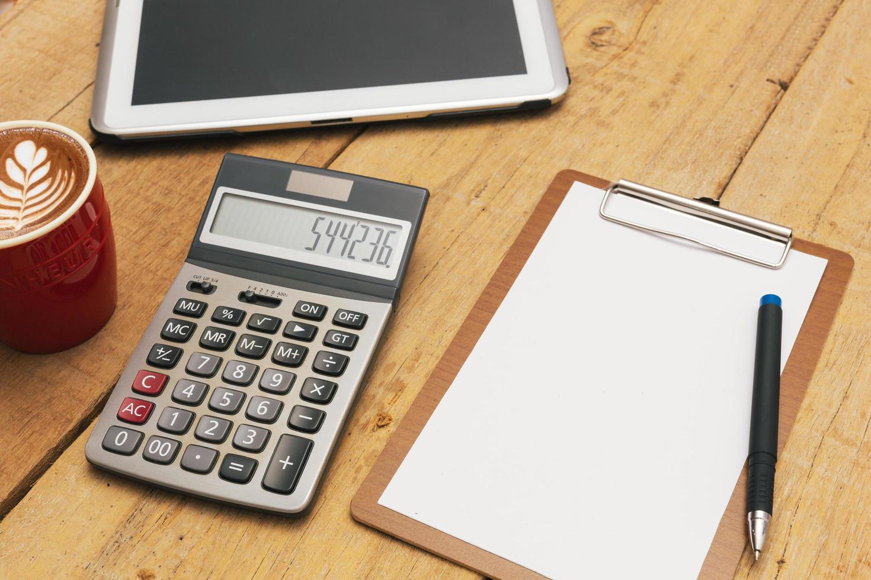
true width of the black pen = 1.2 centimetres.
closer: the metal clip on clipboard or the black pen = The black pen.
the calculator camera distance = 55.3 centimetres.
measured depth of the calculator lcd display = 58.8 centimetres.
the metal clip on clipboard end-to-end length = 10.2 centimetres.
the metal clip on clipboard @ x=702, y=214–the calculator lcd display @ x=311, y=233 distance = 20.6 centimetres.
length of the calculator lcd display = 9.6 centimetres.
